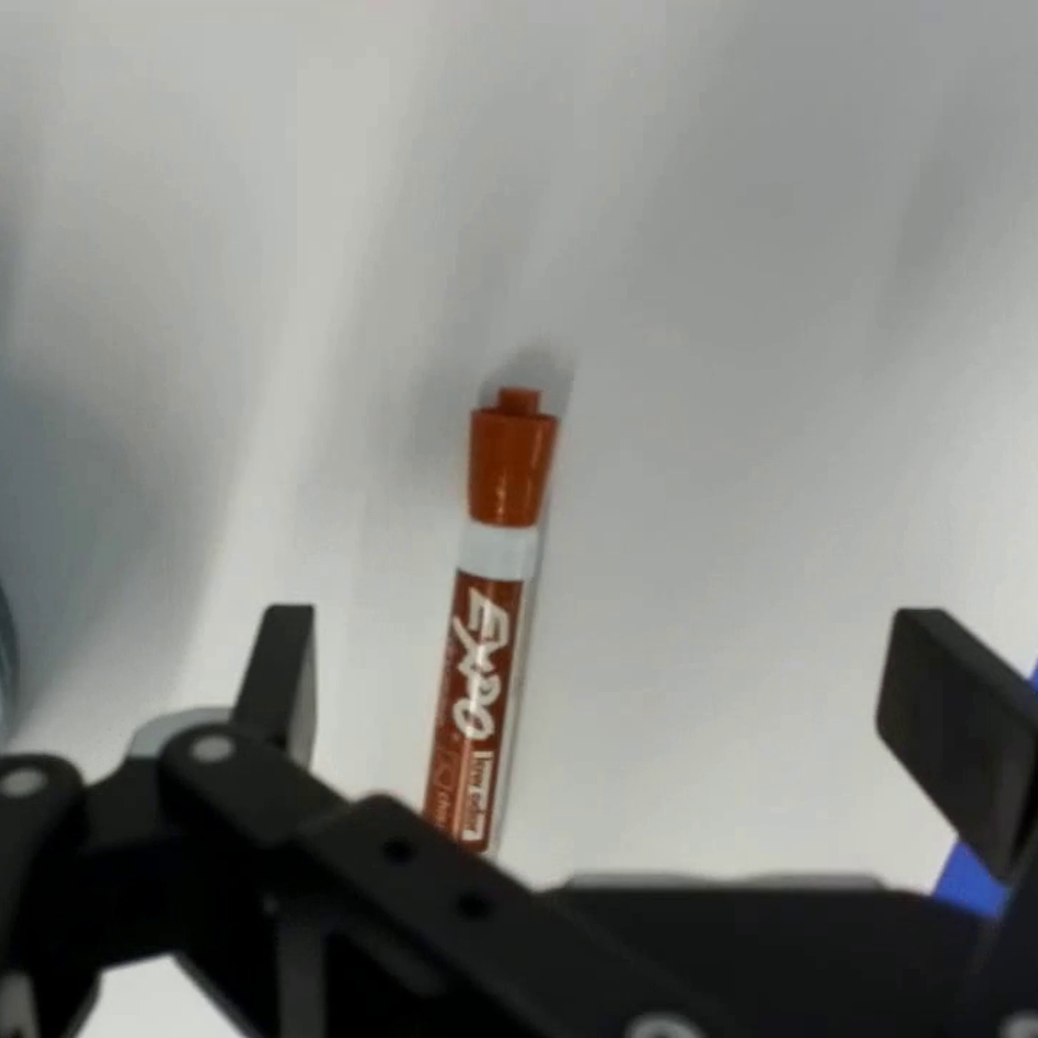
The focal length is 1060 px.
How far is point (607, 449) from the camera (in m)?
0.25
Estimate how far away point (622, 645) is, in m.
0.26
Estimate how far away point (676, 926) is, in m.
0.09
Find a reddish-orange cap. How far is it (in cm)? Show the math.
Pixel: (513, 430)
Endpoints: (506, 525), (517, 388)
Span in pixels = √((517 − 506)² + (525 − 388)²) = 137 px
True span ≈ 3.0 cm
Distance = focal length × true span ÷ span in pixels = 1060 × 3.0 ÷ 137 = 23.2 cm
